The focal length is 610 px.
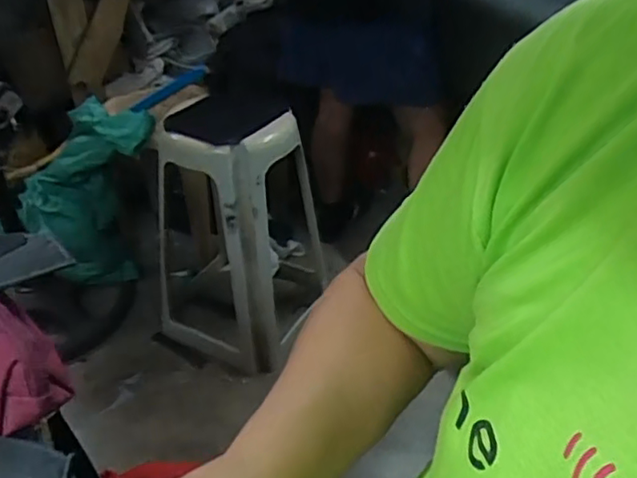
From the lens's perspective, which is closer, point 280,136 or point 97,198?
point 280,136

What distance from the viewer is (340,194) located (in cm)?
169.1

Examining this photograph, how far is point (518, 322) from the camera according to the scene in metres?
0.240

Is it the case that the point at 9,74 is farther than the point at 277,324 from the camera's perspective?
Yes

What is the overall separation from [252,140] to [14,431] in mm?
791

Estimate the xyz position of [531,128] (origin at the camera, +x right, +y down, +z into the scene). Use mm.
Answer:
(81, -42, 233)

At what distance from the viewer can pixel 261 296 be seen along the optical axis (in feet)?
4.439

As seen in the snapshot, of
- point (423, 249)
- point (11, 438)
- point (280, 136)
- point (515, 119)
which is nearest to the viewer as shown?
point (515, 119)

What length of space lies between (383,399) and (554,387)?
159 mm

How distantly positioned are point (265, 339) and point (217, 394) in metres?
0.162

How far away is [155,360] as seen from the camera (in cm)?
144.3

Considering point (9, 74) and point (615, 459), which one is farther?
point (9, 74)

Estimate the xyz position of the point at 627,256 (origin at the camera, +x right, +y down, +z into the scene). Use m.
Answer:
(0.102, 0.006, 0.201)

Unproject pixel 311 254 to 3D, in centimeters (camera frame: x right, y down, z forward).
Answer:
(-2.1, 4.5, 175.0)

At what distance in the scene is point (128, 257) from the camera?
5.439 ft

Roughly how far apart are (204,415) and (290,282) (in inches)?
16.61

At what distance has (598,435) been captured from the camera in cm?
20.0

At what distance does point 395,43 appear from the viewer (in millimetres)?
1364

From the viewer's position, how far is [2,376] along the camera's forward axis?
0.407 meters

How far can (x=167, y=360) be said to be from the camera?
4.705 ft

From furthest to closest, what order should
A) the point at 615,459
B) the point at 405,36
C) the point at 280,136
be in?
the point at 405,36
the point at 280,136
the point at 615,459

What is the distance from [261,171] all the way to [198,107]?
0.776 ft

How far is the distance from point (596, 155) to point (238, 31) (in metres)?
1.483
